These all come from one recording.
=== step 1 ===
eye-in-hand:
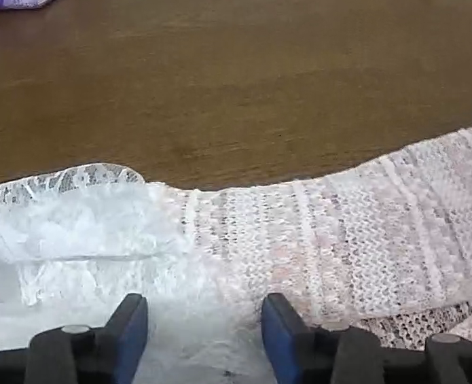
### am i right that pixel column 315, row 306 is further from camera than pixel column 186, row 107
No.

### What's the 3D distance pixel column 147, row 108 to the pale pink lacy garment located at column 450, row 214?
Around 177 mm.

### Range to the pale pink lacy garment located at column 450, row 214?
Close to 173 mm.

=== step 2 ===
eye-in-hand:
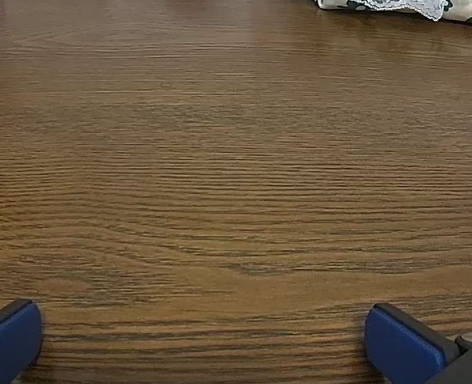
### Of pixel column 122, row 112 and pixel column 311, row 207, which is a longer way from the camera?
Pixel column 122, row 112 is the more distant one.

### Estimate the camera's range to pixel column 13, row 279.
Depth: 169 mm.

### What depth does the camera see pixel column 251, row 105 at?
It's about 276 mm away.

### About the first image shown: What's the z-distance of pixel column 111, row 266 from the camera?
Close to 154 mm.

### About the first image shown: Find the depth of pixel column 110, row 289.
Depth: 150 mm.

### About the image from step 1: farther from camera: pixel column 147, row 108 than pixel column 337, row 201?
Yes.

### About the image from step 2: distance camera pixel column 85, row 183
I'd estimate 216 mm.

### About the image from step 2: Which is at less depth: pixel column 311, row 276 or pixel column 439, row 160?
Pixel column 311, row 276 sits closer.

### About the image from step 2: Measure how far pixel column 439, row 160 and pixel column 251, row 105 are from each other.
It comes to 105 mm.

